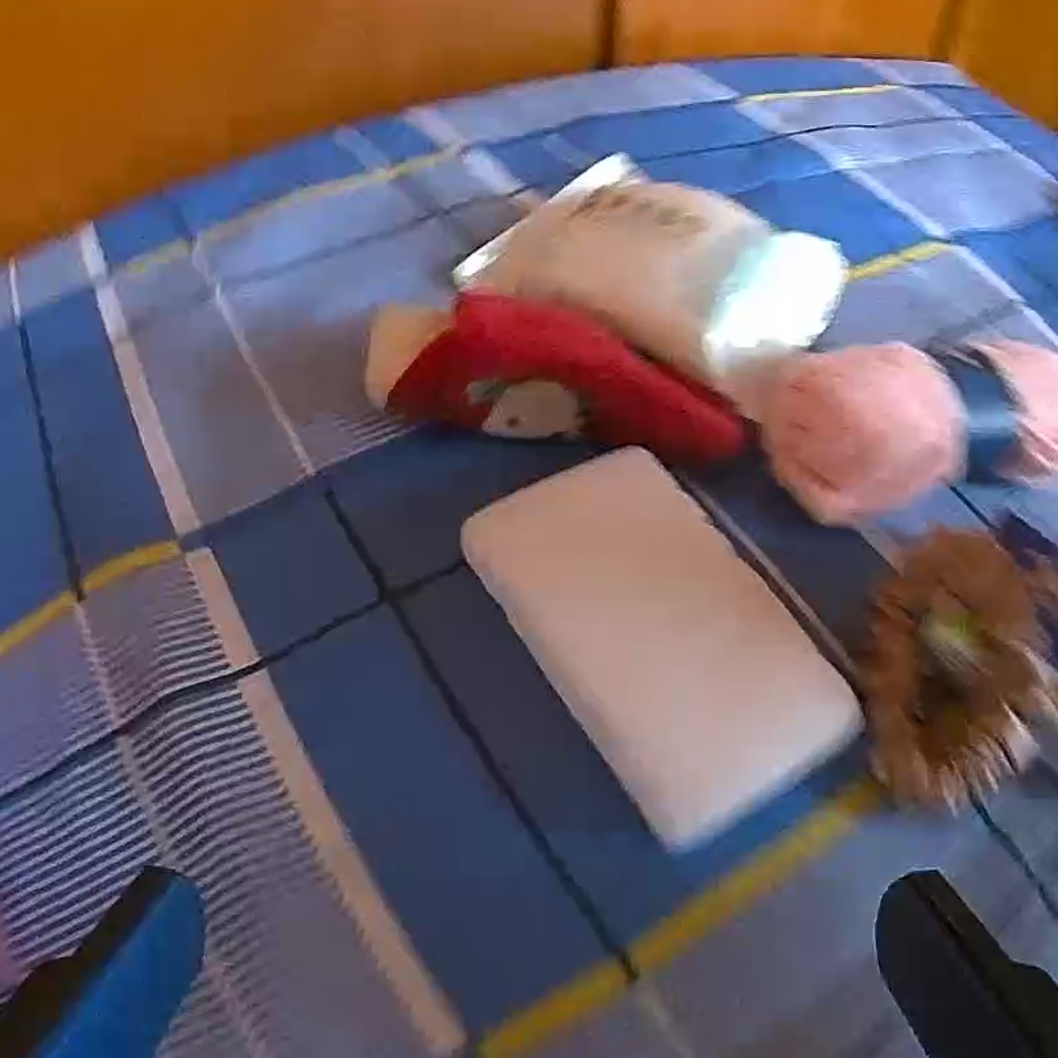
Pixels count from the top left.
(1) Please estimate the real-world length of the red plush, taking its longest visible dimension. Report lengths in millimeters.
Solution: 104 mm.
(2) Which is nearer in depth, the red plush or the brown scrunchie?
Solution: The brown scrunchie.
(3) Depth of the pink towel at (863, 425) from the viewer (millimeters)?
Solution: 203 mm.
